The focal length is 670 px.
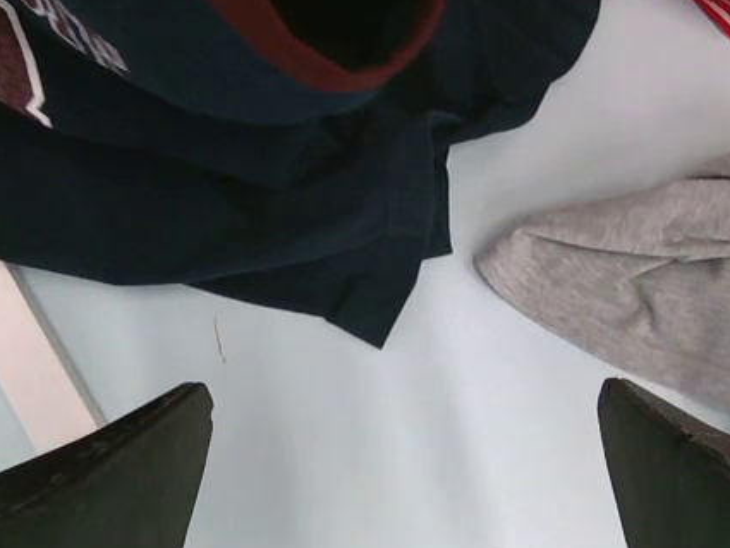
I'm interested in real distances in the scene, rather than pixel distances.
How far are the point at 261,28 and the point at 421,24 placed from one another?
0.162 feet

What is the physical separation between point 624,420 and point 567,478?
21.8 cm

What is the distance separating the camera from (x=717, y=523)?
8.8 cm

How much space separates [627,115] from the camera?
1.299 feet

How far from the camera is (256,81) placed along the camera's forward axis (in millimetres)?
217

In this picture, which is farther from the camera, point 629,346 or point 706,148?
point 706,148

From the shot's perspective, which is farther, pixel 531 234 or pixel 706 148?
pixel 706 148

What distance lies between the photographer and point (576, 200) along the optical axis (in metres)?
0.38

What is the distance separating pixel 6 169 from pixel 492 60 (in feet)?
0.83

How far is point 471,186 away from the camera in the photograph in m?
0.38

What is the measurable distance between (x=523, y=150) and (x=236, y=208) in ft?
0.55

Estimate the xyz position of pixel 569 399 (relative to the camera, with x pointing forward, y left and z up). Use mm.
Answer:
(339, -106, -65)

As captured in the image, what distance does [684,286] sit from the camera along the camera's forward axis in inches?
13.21

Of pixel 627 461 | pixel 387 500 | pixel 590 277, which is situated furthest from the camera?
pixel 590 277

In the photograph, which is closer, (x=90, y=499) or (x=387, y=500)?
(x=90, y=499)

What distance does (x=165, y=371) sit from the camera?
349mm

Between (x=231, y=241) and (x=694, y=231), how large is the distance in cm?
23.1

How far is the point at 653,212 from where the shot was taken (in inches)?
13.13

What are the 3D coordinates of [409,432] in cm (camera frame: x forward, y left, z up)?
(33.6, -2.3, -8.0)

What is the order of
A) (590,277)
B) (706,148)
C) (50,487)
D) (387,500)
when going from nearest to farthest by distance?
(50,487) → (387,500) → (590,277) → (706,148)

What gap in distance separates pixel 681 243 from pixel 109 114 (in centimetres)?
27.7

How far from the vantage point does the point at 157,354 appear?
1.155 ft

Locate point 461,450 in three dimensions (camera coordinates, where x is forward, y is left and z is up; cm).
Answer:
(33.2, -4.9, -8.9)
